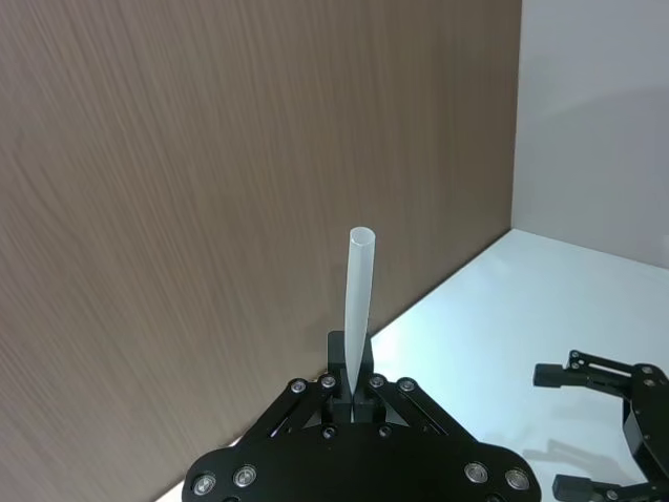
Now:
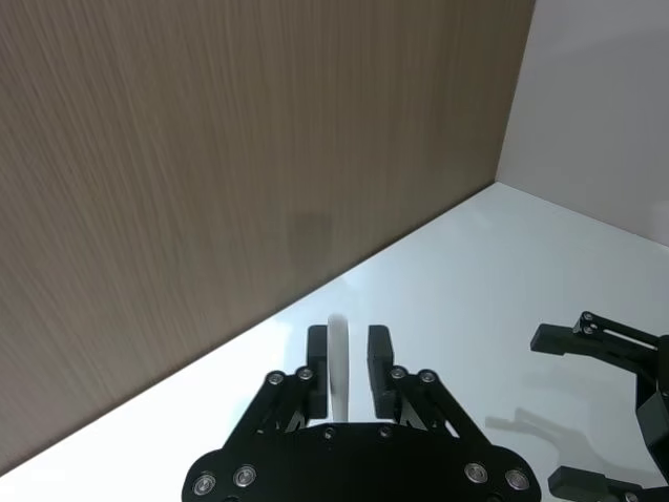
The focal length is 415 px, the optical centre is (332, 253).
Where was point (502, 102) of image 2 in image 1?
[505, 160]
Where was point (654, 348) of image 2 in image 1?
[629, 375]
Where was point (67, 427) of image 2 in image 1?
[164, 484]
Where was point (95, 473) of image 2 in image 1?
out of view
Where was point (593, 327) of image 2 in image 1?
[580, 362]
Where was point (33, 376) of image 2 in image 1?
[139, 441]
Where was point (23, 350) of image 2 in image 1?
[133, 420]
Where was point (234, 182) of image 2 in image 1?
[282, 267]
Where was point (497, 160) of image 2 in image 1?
[510, 209]
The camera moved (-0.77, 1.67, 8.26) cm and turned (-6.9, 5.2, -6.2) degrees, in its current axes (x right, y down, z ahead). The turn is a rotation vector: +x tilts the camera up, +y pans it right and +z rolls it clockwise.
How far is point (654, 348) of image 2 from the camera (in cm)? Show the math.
In image 1: (629, 375)
Lens distortion: small
With the camera's turn undone = (629, 375) rotated by (6.9, -5.2, 6.2) degrees = (557, 344)
Shift in x = 557 - 654 = -97 px
Pixels from centre = 557 - 332 = 225 px
Depth = (focal length * move right - pixels from centre * move ahead) / shift = (415 * (-0.77) - 225 * 8.26) / (-97) = (-319.55 - 1858.5) / (-97) = -2178.05 / (-97) = 22.5 cm
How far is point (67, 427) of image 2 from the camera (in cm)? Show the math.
In image 1: (164, 484)
Lens distortion: small
With the camera's turn undone = (164, 484) rotated by (6.9, -5.2, 6.2) degrees = (108, 410)
Shift in x = 108 - 67 = 41 px
Pixels from centre = 108 - 332 = -224 px
Depth = (focal length * move right - pixels from centre * move ahead) / shift = (415 * (-0.77) - (-224) * 8.26) / 41 = (-319.55 - (-1850.24)) / 41 = 1530.69 / 41 = 37.3 cm
